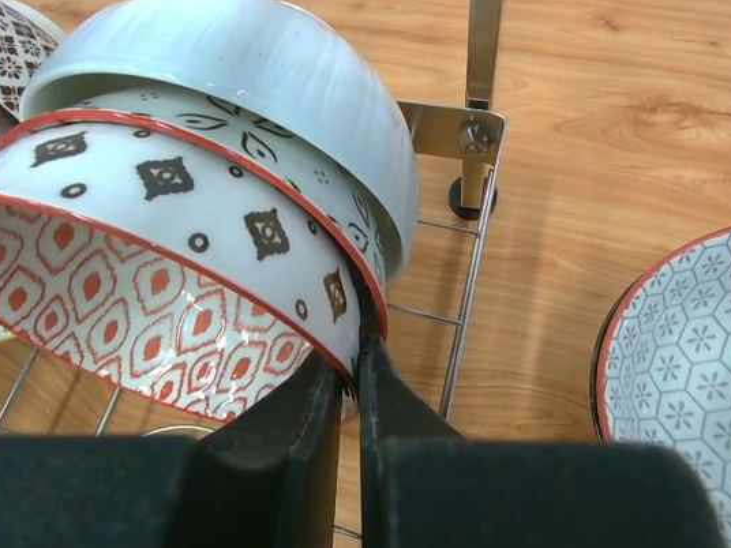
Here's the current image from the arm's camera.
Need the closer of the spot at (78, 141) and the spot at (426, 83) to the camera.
The spot at (78, 141)

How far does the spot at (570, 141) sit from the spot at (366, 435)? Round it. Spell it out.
Twenty-four centimetres

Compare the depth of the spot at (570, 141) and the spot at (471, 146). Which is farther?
The spot at (570, 141)

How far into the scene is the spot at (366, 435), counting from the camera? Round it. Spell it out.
Eight centimetres

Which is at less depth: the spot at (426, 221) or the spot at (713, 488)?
The spot at (713, 488)

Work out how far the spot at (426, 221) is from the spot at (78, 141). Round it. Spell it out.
Eighteen centimetres

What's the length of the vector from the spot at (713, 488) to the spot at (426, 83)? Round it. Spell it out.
Twenty-four centimetres

